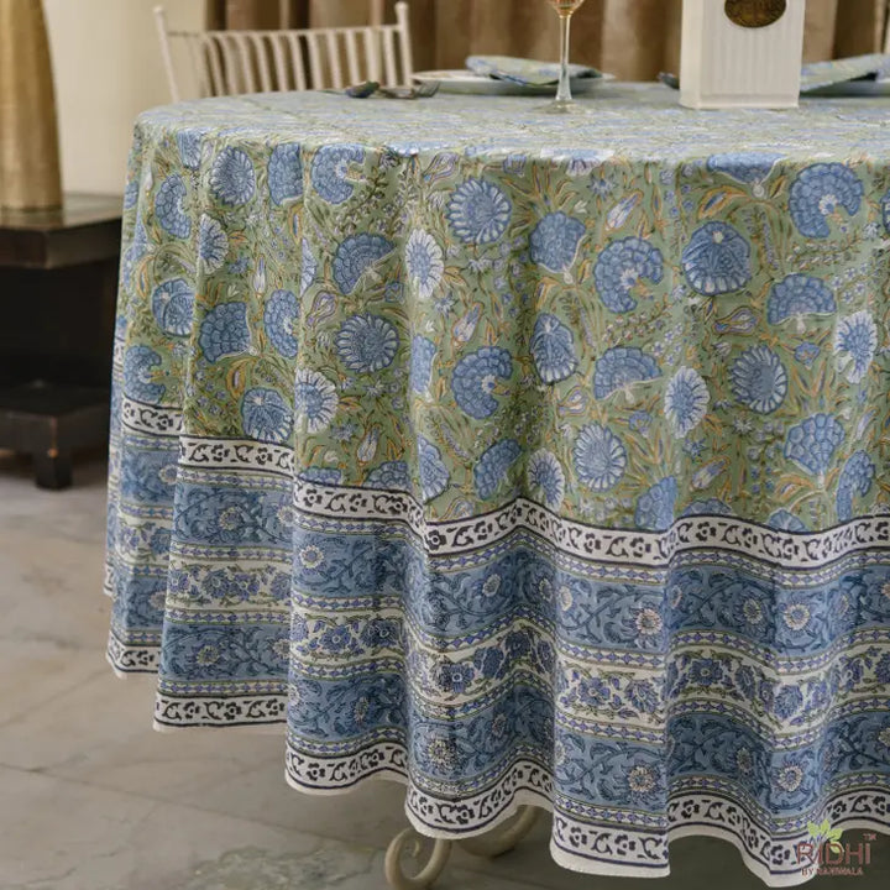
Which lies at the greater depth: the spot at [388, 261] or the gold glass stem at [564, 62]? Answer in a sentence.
Of the spot at [388, 261] and the gold glass stem at [564, 62], the camera is farther from the gold glass stem at [564, 62].
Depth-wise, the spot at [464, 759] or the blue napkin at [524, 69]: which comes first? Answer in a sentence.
Of the spot at [464, 759] and the blue napkin at [524, 69], the lower depth value goes to the spot at [464, 759].
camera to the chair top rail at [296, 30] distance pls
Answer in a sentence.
The camera sees the chair top rail at [296, 30] at a depth of 3.82 metres.
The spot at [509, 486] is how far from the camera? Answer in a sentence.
The camera sees the spot at [509, 486] at a depth of 1.86 metres.
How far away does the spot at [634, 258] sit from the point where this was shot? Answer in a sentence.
The scene depth at the spot at [634, 258] is 1.75 metres.
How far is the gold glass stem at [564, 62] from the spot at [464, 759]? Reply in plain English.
Straight-line distance, the gold glass stem at [564, 62] to the spot at [464, 759]: 0.84 metres.
